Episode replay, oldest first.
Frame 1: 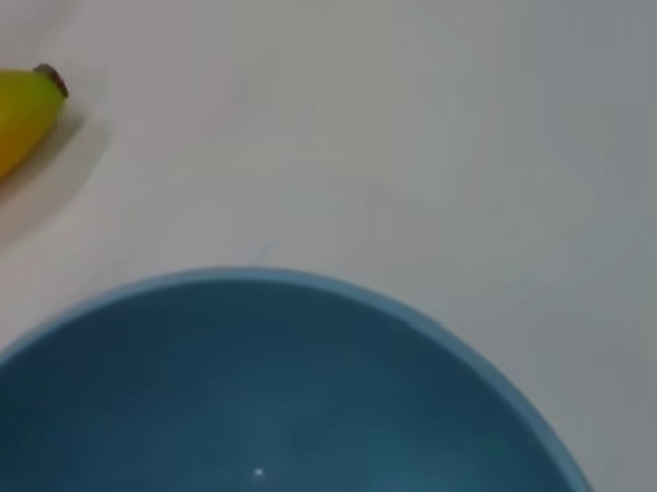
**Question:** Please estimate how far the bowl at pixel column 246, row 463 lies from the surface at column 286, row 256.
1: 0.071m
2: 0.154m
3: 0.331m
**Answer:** 1

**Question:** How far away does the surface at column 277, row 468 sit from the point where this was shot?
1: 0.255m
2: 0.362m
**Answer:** 1

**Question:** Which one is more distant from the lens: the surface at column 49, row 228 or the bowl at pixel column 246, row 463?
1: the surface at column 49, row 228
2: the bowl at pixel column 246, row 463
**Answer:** 1

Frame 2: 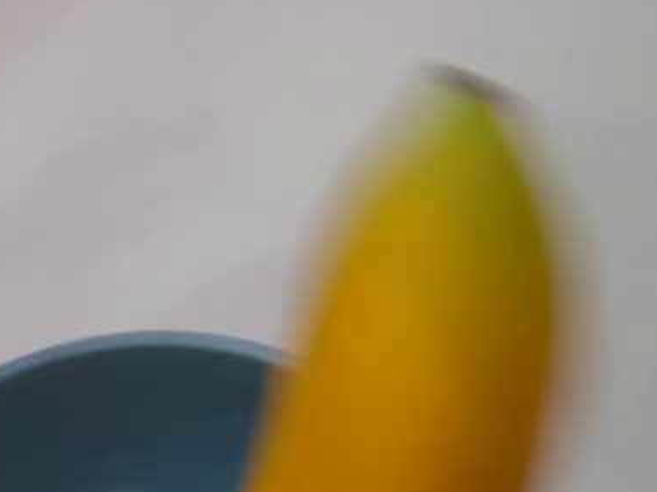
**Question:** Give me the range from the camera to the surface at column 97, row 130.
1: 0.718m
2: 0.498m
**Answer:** 2

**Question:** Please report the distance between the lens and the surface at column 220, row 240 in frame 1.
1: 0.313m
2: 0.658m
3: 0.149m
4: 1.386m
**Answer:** 1

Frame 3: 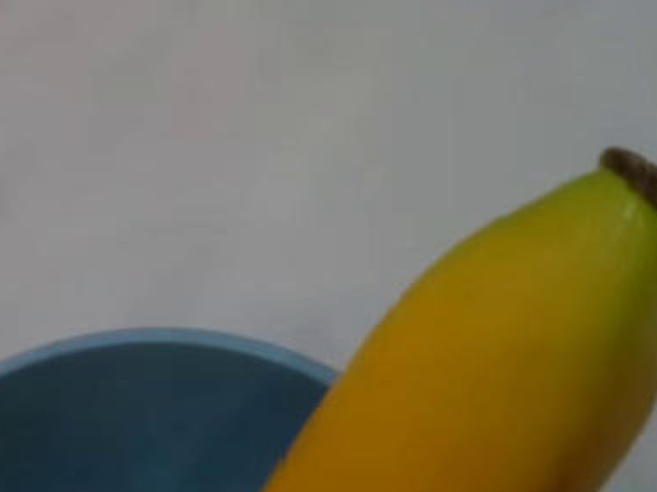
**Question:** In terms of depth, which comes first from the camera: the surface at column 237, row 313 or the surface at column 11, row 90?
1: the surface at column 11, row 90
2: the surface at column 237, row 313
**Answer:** 2

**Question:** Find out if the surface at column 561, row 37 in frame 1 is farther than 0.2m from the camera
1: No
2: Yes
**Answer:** 2

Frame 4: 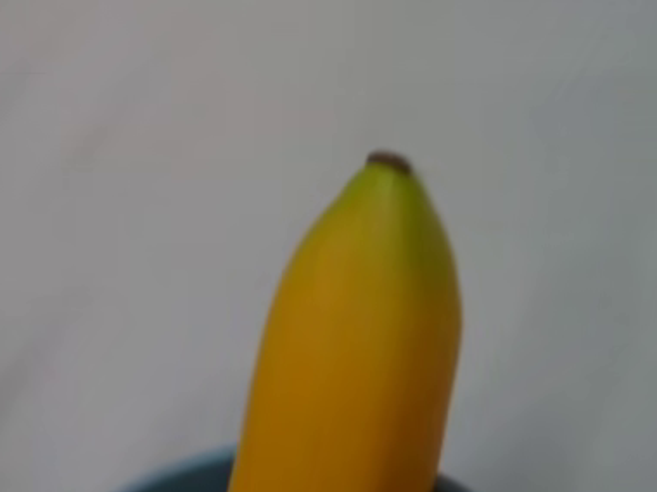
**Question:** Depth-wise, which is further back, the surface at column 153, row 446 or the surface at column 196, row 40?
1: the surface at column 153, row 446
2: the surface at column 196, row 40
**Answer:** 2

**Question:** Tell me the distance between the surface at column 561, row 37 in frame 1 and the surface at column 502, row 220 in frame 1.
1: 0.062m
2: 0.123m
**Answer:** 1

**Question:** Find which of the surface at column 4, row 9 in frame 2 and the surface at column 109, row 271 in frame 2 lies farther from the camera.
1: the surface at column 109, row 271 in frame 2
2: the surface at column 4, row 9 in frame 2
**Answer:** 2

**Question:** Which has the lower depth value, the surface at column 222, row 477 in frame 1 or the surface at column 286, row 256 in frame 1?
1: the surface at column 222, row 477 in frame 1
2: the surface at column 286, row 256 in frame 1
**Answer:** 1

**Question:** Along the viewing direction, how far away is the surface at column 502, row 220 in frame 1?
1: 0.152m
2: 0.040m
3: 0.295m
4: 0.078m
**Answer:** 3

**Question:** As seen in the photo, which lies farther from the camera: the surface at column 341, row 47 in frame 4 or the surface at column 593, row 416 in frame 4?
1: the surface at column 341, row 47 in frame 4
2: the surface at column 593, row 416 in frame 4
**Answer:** 1

